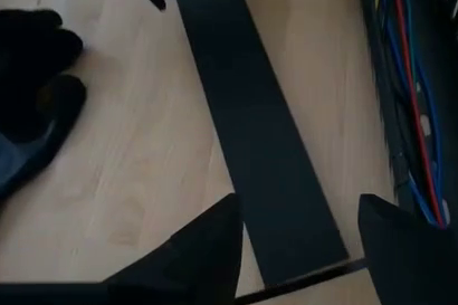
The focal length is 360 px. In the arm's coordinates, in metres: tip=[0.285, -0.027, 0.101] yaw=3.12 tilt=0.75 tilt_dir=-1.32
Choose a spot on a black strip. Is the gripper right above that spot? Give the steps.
Black strip: pixel (292, 227)
Going straight down, the gripper lands at: (334, 246)
Offset right in the picture ≈ -0.024 m
Offset up in the picture ≈ 0.012 m
Picture right, in the arm's axes = (cos(yaw), sin(yaw)) = (cos(3.12), sin(3.12)) = (-1.000, 0.022)
Picture up, in the arm's axes = (-sin(yaw), cos(yaw)) = (-0.022, -1.000)
Move = offset right · picture right + offset up · picture up = -0.024 · (-1.000, 0.022) + 0.012 · (-0.022, -1.000) = (0.024, -0.013) m
New position = tip + move = (0.285, -0.027) + (0.024, -0.013) = (0.309, -0.040) m
Distance to move = √(0.024² + (-0.013)²) = 0.027 m
Lined up (within 0.02 m)? 0.027 ≥ 0.02, so no
